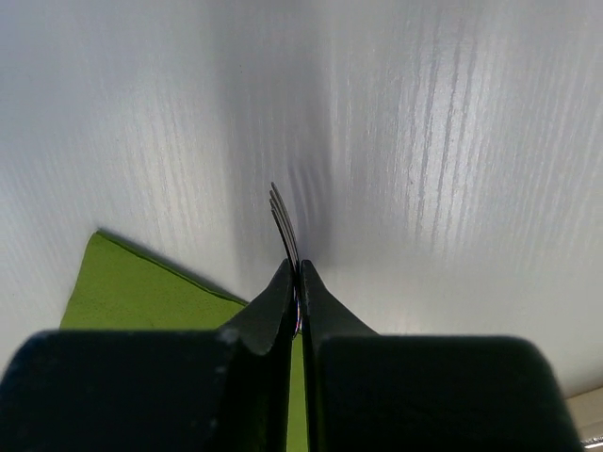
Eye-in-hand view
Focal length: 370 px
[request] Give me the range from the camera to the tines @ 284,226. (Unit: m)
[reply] ~0.146 metres
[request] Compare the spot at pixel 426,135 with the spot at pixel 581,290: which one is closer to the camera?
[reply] the spot at pixel 426,135
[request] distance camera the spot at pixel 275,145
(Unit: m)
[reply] ~0.131 metres
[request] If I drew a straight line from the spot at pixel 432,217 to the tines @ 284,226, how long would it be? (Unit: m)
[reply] ~0.057 metres
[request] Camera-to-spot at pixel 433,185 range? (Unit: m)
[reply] ~0.133 metres
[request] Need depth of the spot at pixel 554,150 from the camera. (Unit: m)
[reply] ~0.124 metres
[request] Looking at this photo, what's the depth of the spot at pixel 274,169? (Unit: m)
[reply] ~0.135 metres
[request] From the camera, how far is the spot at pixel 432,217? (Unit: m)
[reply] ~0.139 metres
